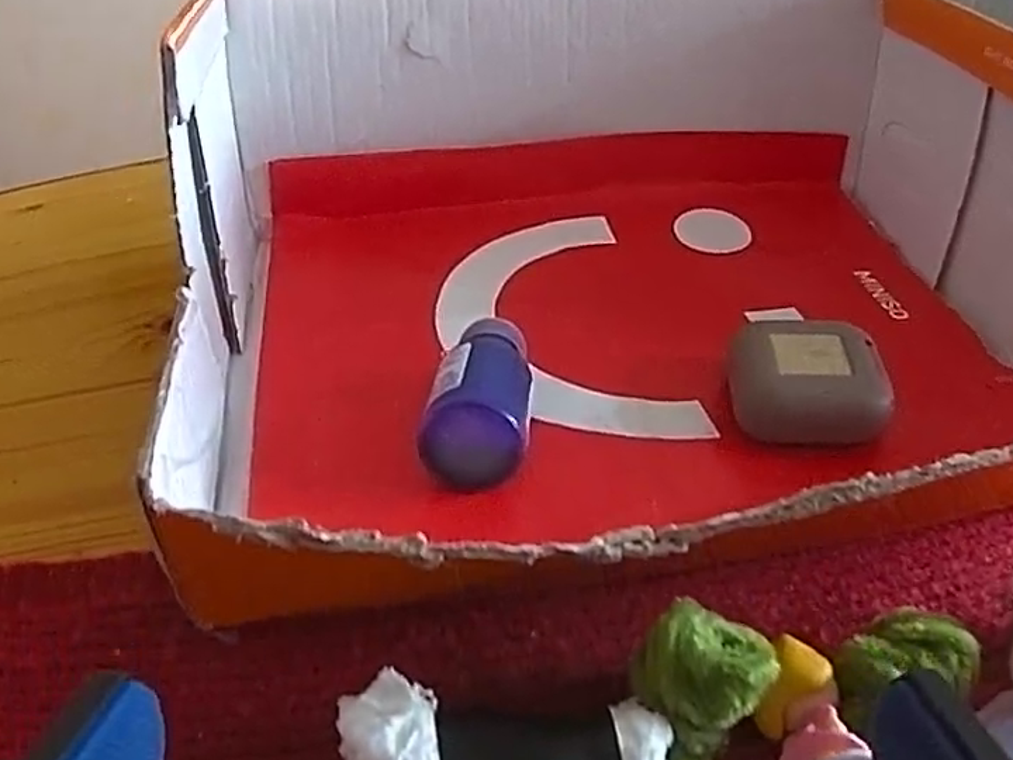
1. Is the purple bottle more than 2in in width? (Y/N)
N
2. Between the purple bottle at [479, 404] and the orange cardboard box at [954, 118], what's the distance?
8.8in
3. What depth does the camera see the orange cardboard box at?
11.3in
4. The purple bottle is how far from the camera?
8.3in
